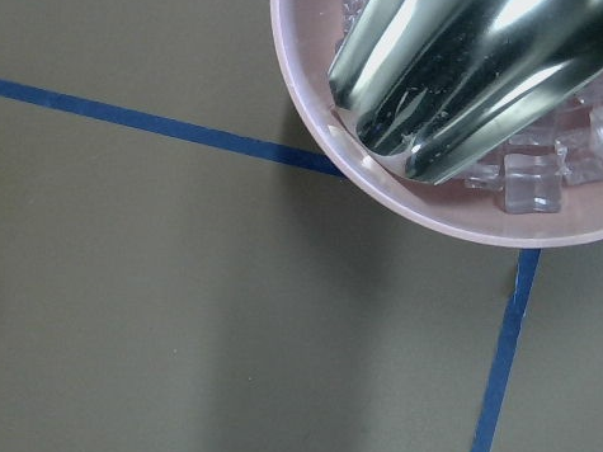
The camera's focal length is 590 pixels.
the depth at pixel (375, 423)? Tell me briefly.
Answer:
Close to 33.1 cm.
which one closer to camera, pixel (414, 319) or pixel (561, 161)? Answer in a sentence.
Answer:
Pixel (561, 161) is nearer.
Could you figure out which of pixel (142, 60) and pixel (444, 9) is farther away? Answer in a sentence.
Answer:
I think pixel (142, 60).
How far is pixel (375, 61) from where the picture was taken? Tell me briefly.
Answer:
Roughly 25.2 cm from the viewpoint.
camera to pixel (425, 161) distance pls
Answer in a sentence.
Answer:
Its depth is about 25.8 cm.
how far is it pixel (375, 423) to pixel (142, 60)
Tell me briefly.
Answer:
approx 24.8 cm
Pixel (425, 161) from pixel (414, 319), distance? Tell me briefly.
Answer:
Around 10.5 cm, point to point.
